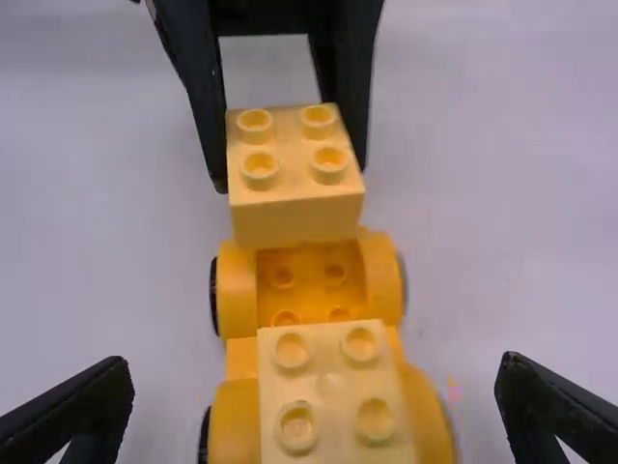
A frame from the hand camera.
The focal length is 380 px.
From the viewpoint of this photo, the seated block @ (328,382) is 87 mm away.
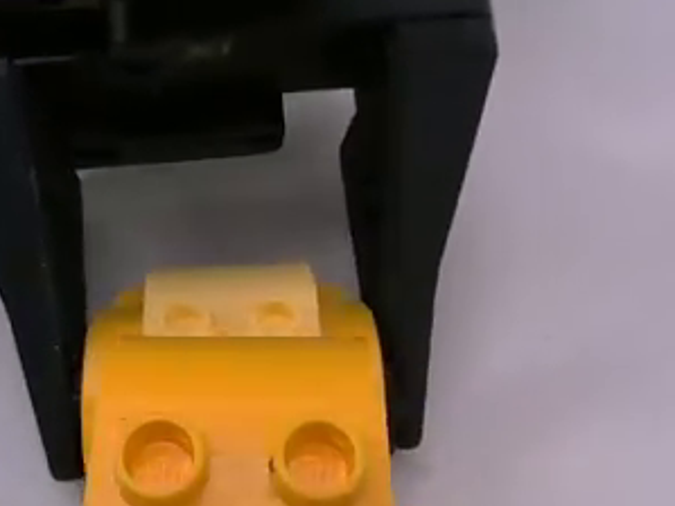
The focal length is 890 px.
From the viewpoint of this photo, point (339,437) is 94 mm away.
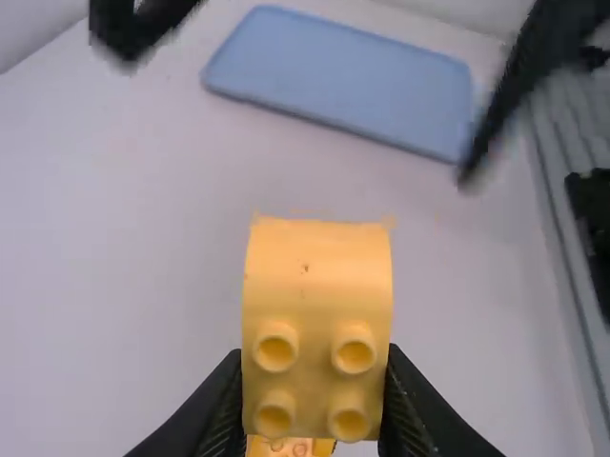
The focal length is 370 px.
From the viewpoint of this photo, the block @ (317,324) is 83 mm away.
